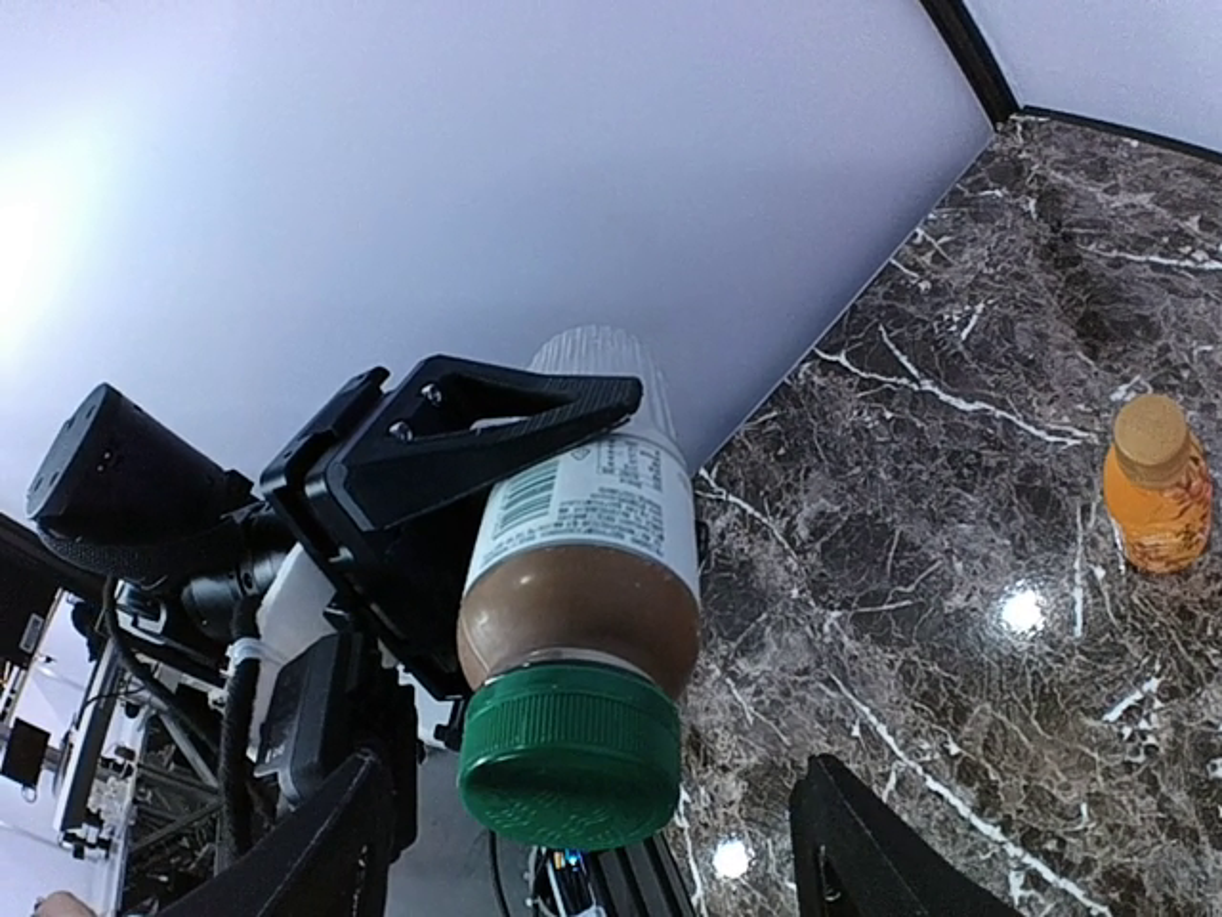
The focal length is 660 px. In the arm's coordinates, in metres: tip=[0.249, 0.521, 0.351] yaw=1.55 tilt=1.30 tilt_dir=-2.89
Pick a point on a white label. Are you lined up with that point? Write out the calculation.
White label: pixel (617, 491)
Where the gripper would land if it went straight down: (1018, 843)
Gap right in the image ≈ 0.000 m
Gap up in the image ≈ 0.066 m
Image right, in the arm's axes = (cos(yaw), sin(yaw)) = (cos(1.55), sin(1.55)) = (0.021, 1.000)
Image up, in the arm's axes = (-sin(yaw), cos(yaw)) = (-1.000, 0.021)
Move = gap right × image right + gap up × image up = 0.000 × (0.021, 1.000) + 0.066 × (-1.000, 0.021) = (-0.066, 0.001) m
Target = tip + move = (0.249, 0.521) + (-0.066, 0.001) = (0.183, 0.522) m
Length of the move = √((-0.066)² + 0.001²) = 0.066 m
Lined up (within 0.02 m)? 0.066 ≥ 0.02, so no
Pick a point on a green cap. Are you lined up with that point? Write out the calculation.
Green cap: pixel (569, 744)
Where the gripper would land if it went straight down: (1018, 843)
Gap right in the image ≈ 0.000 m
Gap up in the image ≈ 0.007 m
Image right, in the arm's axes = (cos(yaw), sin(yaw)) = (cos(1.55), sin(1.55)) = (0.021, 1.000)
Image up, in the arm's axes = (-sin(yaw), cos(yaw)) = (-1.000, 0.021)
Move = gap right × image right + gap up × image up = 0.000 × (0.021, 1.000) + 0.007 × (-1.000, 0.021) = (-0.007, 0.000) m
Target = tip + move = (0.249, 0.521) + (-0.007, 0.000) = (0.242, 0.521) m
Length of the move = √((-0.007)² + 0.000²) = 0.007 m
Lined up (within 0.02 m)? 0.007 < 0.02, so yes
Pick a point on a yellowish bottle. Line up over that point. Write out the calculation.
Yellowish bottle: pixel (1156, 476)
Where the gripper would land if it went straight down: (1018, 843)
Gap right in the image ≈ 0.138 m
Gap up in the image ≈ 0.121 m
Image right, in the arm's axes = (cos(yaw), sin(yaw)) = (cos(1.55), sin(1.55)) = (0.021, 1.000)
Image up, in the arm's axes = (-sin(yaw), cos(yaw)) = (-1.000, 0.021)
Move = gap right × image right + gap up × image up = 0.138 × (0.021, 1.000) + 0.121 × (-1.000, 0.021) = (-0.118, 0.141) m
Target = tip + move = (0.249, 0.521) + (-0.118, 0.141) = (0.131, 0.662) m
Length of the move = √((-0.118)² + 0.141²) = 0.184 m
Lined up already (within 0.02 m)? 0.184 ≥ 0.02, so no
